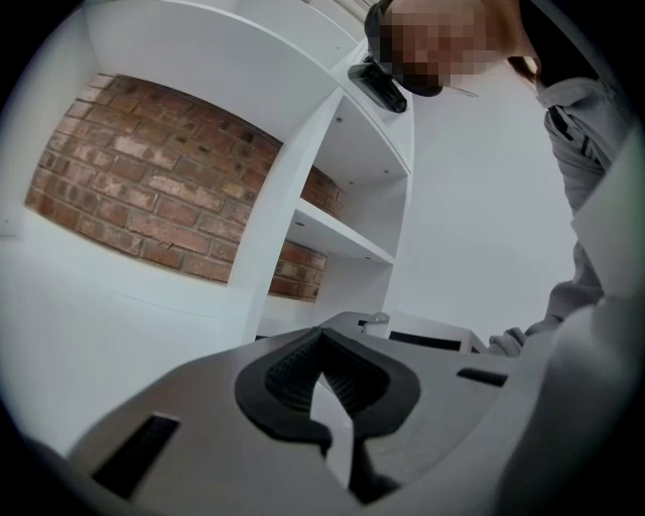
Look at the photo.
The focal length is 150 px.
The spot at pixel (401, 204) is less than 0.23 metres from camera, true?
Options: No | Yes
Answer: No
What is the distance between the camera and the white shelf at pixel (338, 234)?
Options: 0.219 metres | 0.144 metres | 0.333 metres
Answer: 0.219 metres
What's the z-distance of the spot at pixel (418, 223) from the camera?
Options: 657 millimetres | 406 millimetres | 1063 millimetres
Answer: 657 millimetres
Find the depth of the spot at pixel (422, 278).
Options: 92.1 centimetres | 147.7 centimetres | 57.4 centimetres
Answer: 57.4 centimetres
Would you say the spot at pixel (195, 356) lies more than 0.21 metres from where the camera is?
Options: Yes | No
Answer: Yes
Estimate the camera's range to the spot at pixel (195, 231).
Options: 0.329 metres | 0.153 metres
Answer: 0.329 metres
